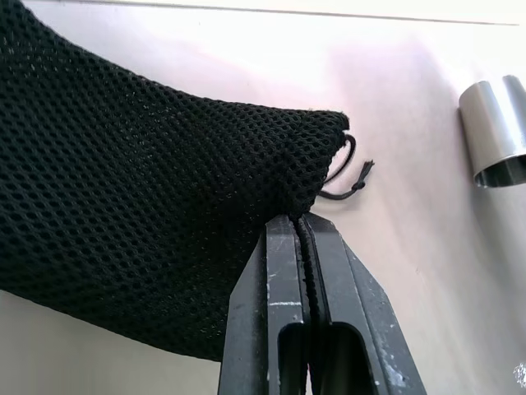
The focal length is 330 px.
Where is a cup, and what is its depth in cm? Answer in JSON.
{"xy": [496, 132], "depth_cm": 25.8}
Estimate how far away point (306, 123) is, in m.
0.10
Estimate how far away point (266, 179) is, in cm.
10.2
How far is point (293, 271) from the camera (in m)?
0.07
